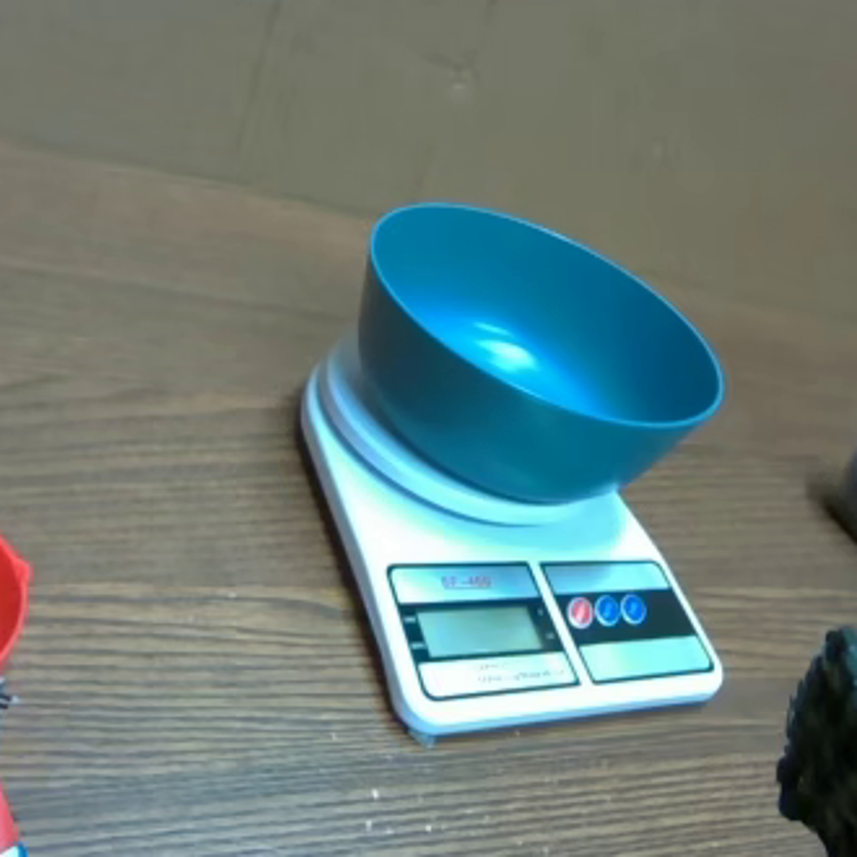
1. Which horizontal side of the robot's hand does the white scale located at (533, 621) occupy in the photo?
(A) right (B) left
A
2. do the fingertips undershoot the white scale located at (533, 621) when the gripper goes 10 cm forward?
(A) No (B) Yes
B
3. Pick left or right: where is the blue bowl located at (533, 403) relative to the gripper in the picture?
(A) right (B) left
A
